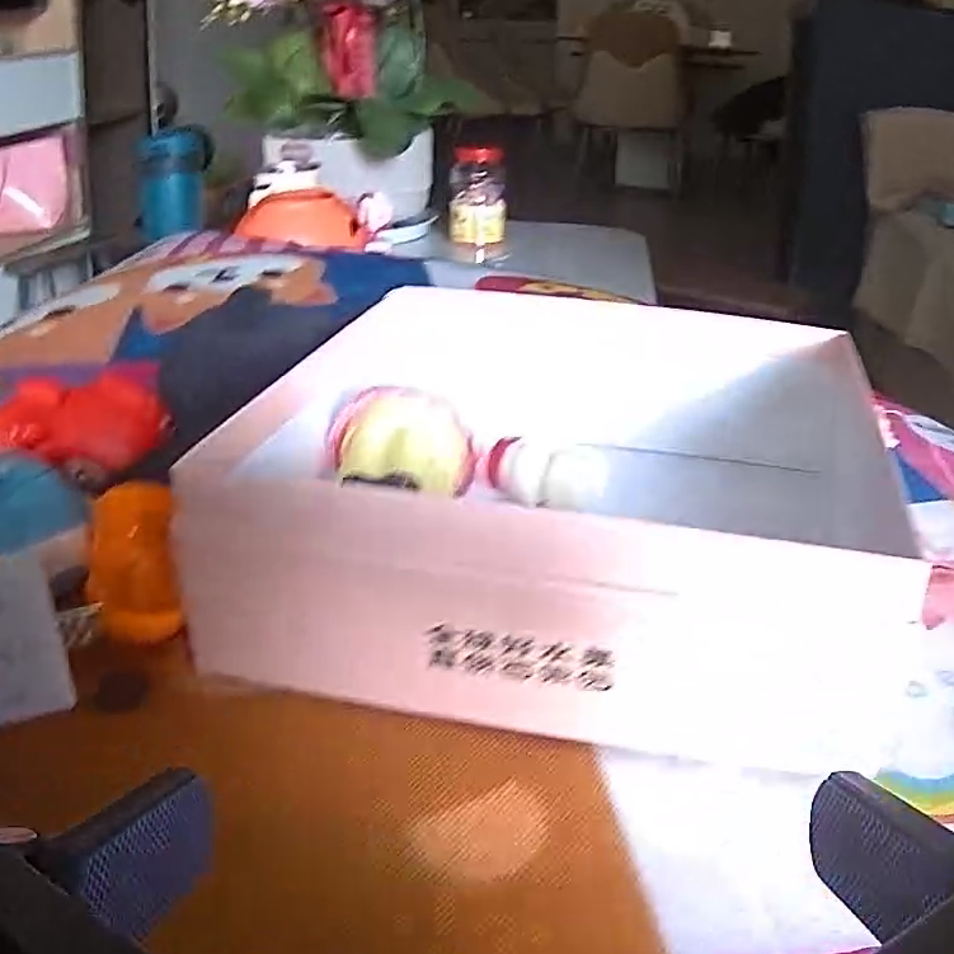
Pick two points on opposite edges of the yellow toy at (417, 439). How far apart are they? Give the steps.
Physical size ≈ 4.8 cm
Opposite edges: (335, 428), (473, 448)
Size in the image = √((473 − 335)² + (448 − 428)²) = 139 px
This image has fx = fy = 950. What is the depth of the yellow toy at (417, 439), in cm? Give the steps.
Depth = focal length × physical size / size in the image = 950 × 4.8 / 139 = 32.8 cm
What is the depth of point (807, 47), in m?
1.921
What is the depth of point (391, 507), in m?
0.231
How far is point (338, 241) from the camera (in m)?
0.947
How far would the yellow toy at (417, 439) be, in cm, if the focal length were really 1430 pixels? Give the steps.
Depth = focal length × physical size / size in the image = 1430 × 4.8 / 139 = 49.4 cm
